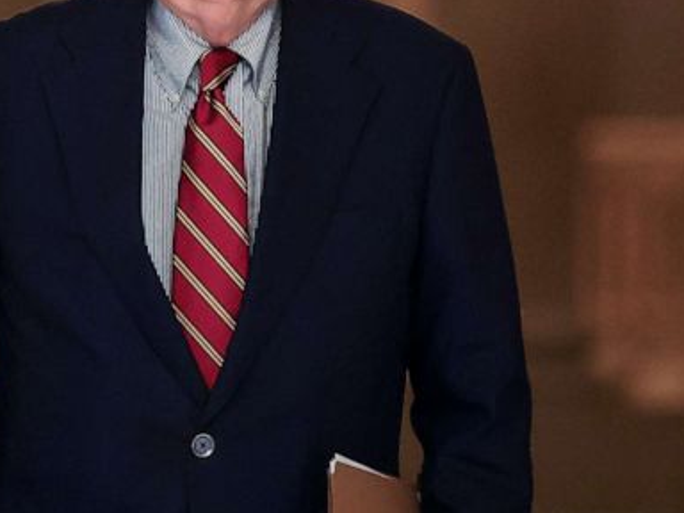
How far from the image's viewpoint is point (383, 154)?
578cm

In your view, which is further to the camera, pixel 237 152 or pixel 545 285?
pixel 545 285

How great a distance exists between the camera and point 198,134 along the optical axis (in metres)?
5.87

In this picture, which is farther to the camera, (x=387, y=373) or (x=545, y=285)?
(x=545, y=285)

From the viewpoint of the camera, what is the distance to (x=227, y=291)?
18.9 ft

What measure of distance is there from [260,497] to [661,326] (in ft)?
65.0

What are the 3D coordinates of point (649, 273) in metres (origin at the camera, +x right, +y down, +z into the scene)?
(1.52, 0.08, 25.61)

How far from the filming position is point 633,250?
25514mm

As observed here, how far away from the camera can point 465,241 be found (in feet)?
18.9

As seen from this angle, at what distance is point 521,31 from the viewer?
993 inches

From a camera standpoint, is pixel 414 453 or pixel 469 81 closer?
pixel 469 81

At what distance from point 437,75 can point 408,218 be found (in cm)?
19

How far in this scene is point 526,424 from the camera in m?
5.70

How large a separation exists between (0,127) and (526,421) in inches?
27.0

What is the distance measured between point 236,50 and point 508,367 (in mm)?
508

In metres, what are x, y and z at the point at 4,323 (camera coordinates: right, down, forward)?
(-0.38, 0.08, 5.83)

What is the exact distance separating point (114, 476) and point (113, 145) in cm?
39

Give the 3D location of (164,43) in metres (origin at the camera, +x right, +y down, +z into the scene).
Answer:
(-0.20, -0.24, 5.92)

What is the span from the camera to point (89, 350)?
224 inches

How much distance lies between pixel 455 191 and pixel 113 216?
1.27 ft

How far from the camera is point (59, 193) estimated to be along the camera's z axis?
5760 millimetres
